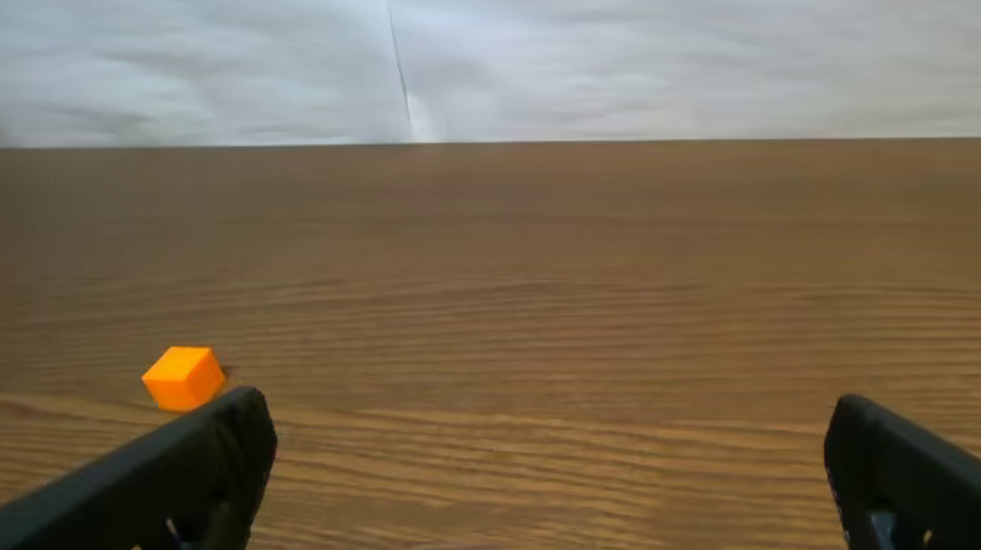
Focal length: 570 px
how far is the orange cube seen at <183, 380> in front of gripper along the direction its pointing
About 6.7 inches
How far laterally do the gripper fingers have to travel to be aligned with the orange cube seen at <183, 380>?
Left 8.2 inches
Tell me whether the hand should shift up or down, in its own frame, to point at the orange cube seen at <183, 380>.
Down
